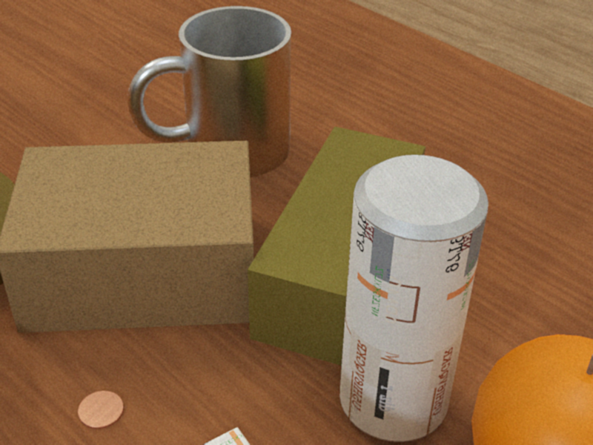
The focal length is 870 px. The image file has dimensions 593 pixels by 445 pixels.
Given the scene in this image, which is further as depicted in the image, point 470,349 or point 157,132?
point 157,132

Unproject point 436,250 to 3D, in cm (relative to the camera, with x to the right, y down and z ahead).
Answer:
(5.3, 1.1, 33.0)

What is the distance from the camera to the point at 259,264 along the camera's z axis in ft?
1.416

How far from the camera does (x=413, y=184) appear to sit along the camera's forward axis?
1.135 feet

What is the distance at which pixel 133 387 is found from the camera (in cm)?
43.5

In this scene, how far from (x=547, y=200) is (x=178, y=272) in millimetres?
250

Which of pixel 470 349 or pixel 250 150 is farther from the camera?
pixel 250 150

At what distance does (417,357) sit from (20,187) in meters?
0.232

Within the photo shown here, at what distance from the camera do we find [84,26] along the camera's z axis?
2.374 ft

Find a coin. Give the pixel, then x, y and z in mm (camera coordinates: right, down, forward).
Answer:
(101, 409), at (-95, 91, 422)

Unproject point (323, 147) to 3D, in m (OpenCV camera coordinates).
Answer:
(0.016, -0.044, 0.509)

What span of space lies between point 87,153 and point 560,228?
0.286m

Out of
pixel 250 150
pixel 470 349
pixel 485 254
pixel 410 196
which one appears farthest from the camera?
pixel 250 150

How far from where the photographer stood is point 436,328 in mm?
360

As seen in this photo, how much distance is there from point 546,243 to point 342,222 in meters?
0.143

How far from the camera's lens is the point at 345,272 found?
1.404 feet

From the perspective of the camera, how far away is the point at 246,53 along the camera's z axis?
0.582m

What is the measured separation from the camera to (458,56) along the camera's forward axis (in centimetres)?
69.3

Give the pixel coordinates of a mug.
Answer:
(227, 84)
